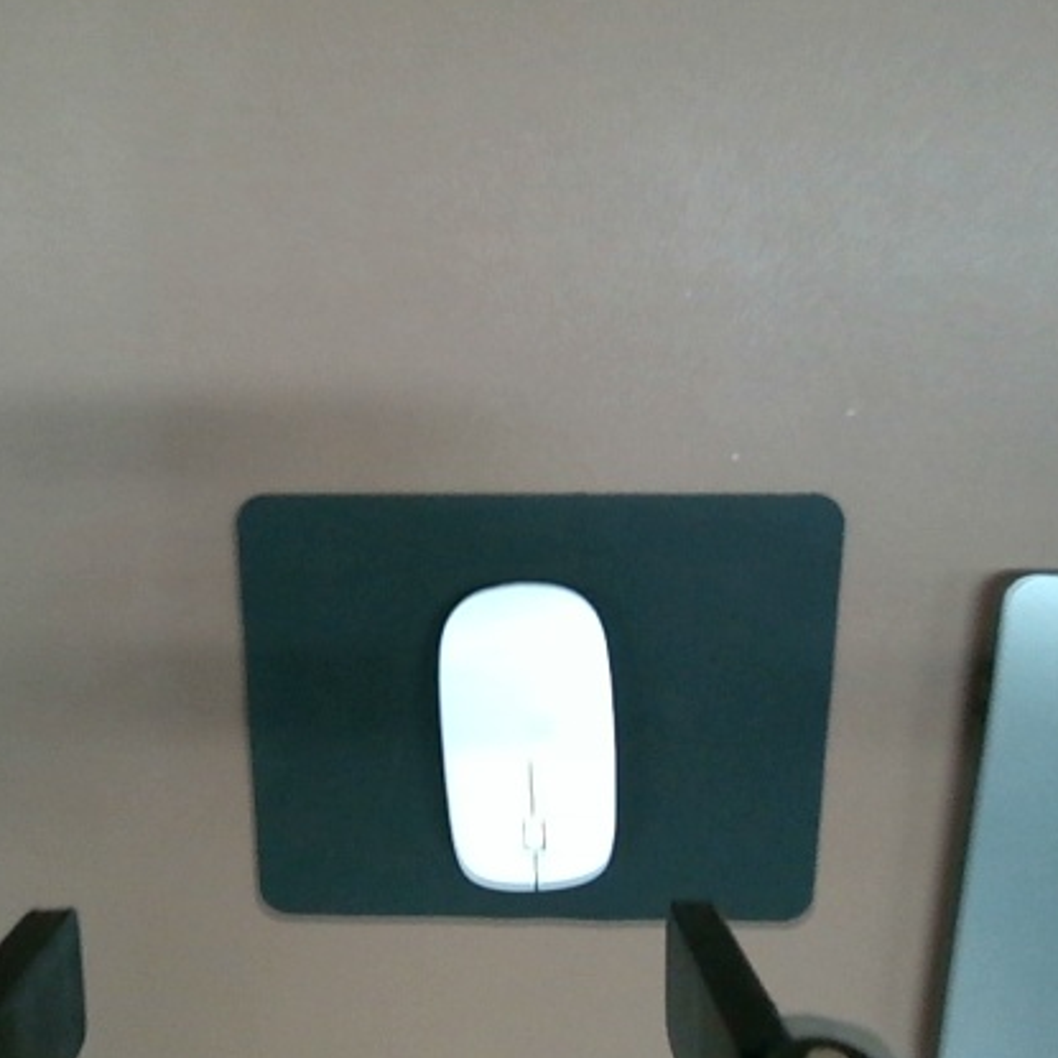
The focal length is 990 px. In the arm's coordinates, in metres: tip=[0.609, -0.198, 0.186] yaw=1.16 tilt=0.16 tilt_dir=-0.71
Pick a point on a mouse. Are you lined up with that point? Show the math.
Mouse: at (526, 692)
Spot straight below the gripper: (437, 600)
Offset right in the image ≈ 0.030 m
Offset up in the image ≈ -0.026 m
Image right, in the arm's axes = (cos(yaw), sin(yaw)) = (cos(1.16), sin(1.16)) = (0.399, 0.917)
Image up, in the arm's axes = (-sin(yaw), cos(yaw)) = (-0.917, 0.399)
Move = offset right × image right + offset up × image up = 0.030 × (0.399, 0.917) + (-0.026) × (-0.917, 0.399) = (0.036, 0.017) m
New position = tip + move = (0.609, -0.198) + (0.036, 0.017) = (0.645, -0.181) m
Length of the move = √(0.036² + 0.017²) = 0.040 m
Lined up (within 0.02 m)? 0.040 ≥ 0.02, so no
